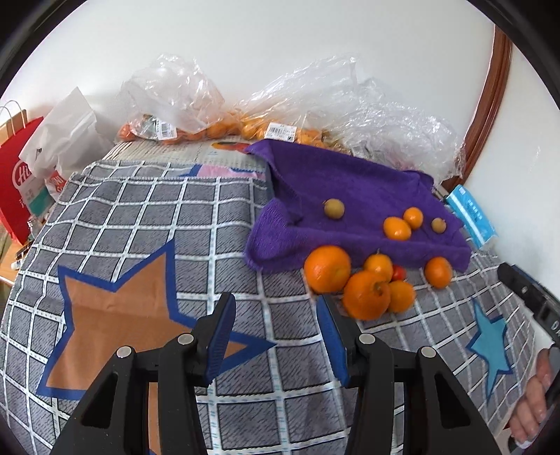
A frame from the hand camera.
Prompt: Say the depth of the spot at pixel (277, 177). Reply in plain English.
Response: I'd say 9.6 in.

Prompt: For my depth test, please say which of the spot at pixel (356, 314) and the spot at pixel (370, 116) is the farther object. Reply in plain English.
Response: The spot at pixel (370, 116) is deeper.

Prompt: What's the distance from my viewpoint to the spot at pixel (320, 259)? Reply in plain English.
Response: About 6.6 in.

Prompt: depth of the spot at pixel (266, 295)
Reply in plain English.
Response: 6.7 in, roughly.

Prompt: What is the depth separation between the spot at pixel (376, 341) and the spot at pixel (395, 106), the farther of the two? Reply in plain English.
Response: Around 9.1 in, I think.

